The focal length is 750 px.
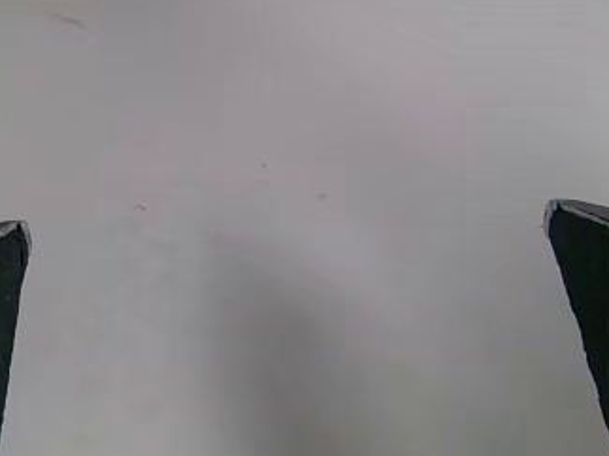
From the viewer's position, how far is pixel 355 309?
178 mm

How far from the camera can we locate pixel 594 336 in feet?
0.31

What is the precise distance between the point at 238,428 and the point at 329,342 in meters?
0.03

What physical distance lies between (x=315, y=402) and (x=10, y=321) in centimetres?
8.9

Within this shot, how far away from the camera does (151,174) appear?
0.20 metres

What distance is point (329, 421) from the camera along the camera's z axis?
6.43 inches

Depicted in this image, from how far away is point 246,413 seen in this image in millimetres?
165

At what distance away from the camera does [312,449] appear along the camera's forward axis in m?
0.16

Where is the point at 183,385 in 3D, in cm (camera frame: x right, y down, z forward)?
(-2.7, 3.6, 16.7)

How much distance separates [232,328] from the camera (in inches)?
6.91

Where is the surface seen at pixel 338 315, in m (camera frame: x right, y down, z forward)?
(0.008, 0.020, 0.177)

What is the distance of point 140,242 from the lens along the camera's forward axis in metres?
0.19

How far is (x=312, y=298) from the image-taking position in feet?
0.59

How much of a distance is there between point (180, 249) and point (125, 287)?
1.7cm

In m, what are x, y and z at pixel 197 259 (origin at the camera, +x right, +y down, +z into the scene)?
(-0.027, 0.008, 0.186)
